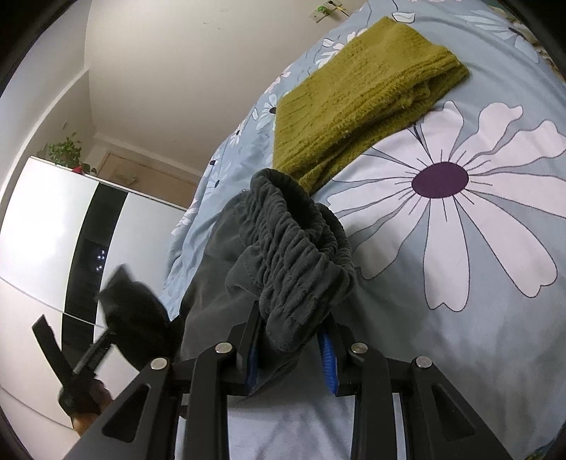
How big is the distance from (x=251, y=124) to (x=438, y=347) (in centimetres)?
72.2

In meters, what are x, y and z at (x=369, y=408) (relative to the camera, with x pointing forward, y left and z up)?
(0.046, -0.024, -0.045)

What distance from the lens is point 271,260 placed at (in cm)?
9.8

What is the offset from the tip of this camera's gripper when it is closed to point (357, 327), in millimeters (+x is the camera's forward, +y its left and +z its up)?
(18, -52, -22)

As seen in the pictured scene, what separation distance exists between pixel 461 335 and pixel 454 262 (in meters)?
0.04

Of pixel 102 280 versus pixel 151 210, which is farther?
pixel 151 210

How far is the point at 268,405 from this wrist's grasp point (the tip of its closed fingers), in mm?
113

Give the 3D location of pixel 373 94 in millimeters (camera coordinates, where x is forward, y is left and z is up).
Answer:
(153, -81, 142)

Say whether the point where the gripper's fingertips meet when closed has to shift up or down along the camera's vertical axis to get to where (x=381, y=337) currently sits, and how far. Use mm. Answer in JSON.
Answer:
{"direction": "down", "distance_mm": 24}

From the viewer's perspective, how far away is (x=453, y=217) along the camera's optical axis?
111 mm

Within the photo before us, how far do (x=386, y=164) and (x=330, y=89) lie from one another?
0.15 meters

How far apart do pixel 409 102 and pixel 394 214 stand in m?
0.11

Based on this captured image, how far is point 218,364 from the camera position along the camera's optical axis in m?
0.07

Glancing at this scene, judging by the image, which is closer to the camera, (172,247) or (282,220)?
(282,220)

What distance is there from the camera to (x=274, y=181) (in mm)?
126

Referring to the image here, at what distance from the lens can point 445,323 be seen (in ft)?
0.32

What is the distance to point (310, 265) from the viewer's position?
0.278ft

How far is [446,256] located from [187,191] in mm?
3354

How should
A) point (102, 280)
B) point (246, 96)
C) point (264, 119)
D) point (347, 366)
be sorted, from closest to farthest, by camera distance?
point (347, 366) → point (264, 119) → point (102, 280) → point (246, 96)

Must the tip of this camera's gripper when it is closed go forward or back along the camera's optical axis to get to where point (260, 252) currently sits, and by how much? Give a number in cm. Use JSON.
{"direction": "back", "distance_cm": 2.2}

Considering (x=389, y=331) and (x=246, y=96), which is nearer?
(x=389, y=331)

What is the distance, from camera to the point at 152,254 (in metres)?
1.35

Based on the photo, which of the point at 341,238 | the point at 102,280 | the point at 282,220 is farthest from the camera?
the point at 102,280

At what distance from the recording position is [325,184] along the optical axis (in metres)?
0.23

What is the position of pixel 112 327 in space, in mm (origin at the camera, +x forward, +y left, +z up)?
(198, 220, -102)

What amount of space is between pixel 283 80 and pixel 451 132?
571 mm

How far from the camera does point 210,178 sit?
0.85 metres
